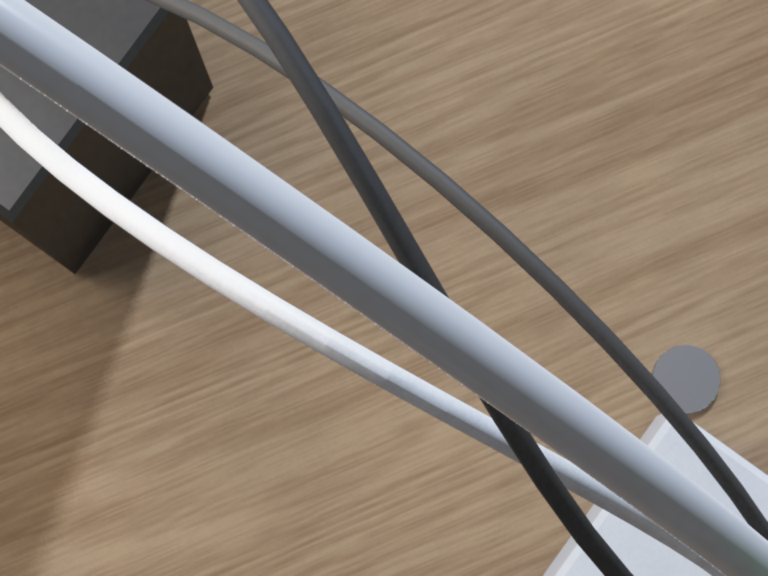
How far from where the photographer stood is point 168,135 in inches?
15.72

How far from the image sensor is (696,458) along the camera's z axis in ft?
2.24

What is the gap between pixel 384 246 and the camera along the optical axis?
29.06 inches

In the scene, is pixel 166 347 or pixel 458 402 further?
pixel 166 347

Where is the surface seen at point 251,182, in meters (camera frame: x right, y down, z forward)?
(-0.022, -0.017, 0.404)

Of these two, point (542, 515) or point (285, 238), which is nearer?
point (285, 238)

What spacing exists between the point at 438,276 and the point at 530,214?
33 millimetres

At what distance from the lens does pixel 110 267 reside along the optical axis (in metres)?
0.74

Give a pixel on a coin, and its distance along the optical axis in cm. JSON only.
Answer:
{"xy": [688, 376], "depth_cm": 73.2}

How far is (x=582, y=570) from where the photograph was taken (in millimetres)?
680

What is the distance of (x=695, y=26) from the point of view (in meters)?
0.74

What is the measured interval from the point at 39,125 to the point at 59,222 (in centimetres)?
5.7

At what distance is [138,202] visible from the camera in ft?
2.43

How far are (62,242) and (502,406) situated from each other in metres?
0.28

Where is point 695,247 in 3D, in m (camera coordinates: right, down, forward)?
(0.092, -0.012, 0.738)

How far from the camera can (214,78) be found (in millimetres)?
743

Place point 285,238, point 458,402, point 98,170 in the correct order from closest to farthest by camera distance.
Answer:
1. point 285,238
2. point 458,402
3. point 98,170
